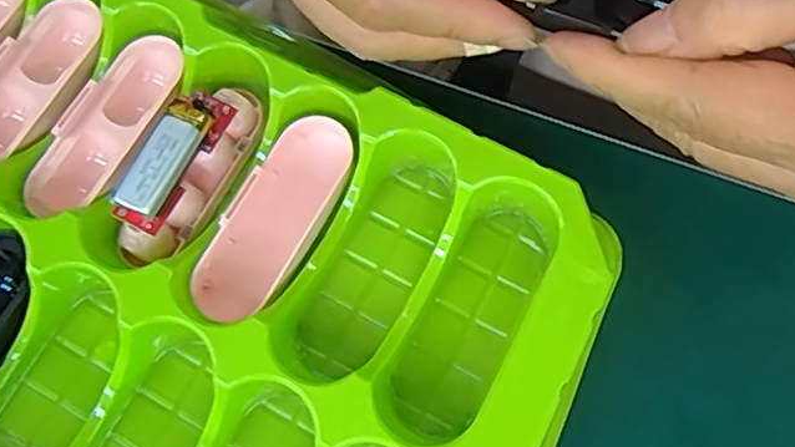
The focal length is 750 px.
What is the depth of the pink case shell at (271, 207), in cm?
21.5
